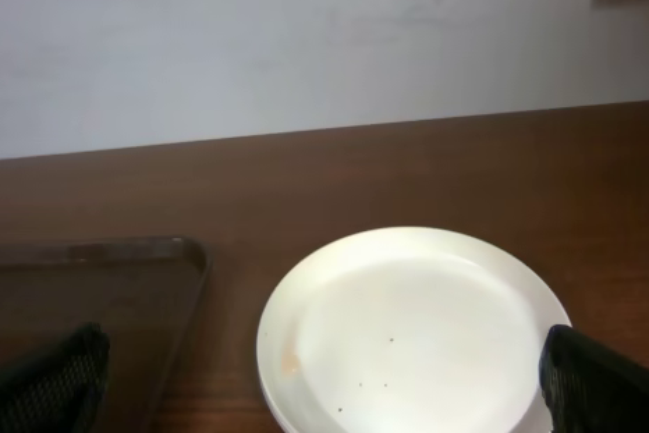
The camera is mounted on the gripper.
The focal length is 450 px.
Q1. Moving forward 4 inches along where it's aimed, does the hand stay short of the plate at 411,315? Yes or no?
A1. Yes

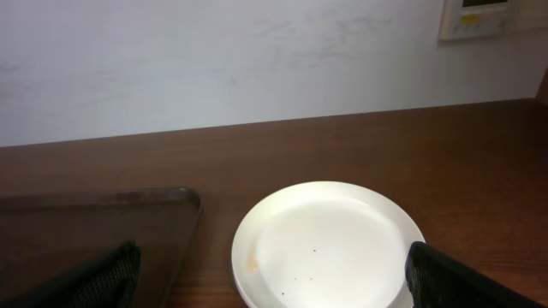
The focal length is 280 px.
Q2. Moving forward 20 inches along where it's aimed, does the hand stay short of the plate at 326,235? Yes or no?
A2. No

